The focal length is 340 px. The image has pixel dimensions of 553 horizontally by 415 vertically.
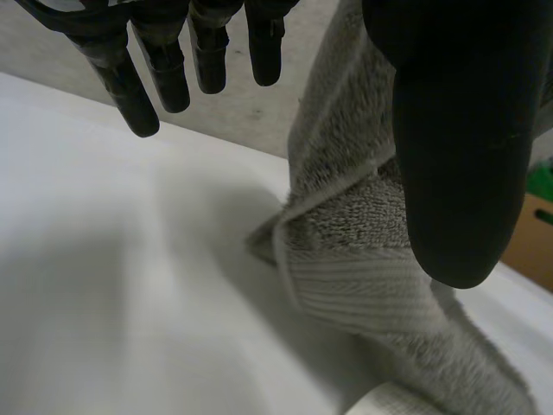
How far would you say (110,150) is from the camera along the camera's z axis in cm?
38.3

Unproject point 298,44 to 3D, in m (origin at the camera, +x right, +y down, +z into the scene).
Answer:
(0.042, -0.328, 0.668)

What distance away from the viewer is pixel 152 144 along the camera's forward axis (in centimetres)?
46.5

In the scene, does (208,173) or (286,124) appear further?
(286,124)

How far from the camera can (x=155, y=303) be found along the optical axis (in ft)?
0.687

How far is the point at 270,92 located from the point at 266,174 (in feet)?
0.668

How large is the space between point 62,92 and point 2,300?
47.7 cm

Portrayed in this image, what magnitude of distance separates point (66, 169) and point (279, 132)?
0.497 metres

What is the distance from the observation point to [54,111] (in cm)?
43.4

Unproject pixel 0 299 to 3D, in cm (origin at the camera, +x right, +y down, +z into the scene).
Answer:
(-13.8, 4.5, 16.8)

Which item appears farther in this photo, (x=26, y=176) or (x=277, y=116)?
(x=277, y=116)

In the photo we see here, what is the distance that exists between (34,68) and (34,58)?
0.049 ft

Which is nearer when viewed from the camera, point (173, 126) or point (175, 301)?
point (175, 301)

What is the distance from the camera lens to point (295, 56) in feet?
2.221

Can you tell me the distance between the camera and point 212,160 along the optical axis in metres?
0.519

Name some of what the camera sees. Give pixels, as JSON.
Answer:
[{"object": "towel", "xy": [346, 258]}]

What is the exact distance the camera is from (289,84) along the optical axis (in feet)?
2.291

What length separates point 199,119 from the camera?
65.6cm
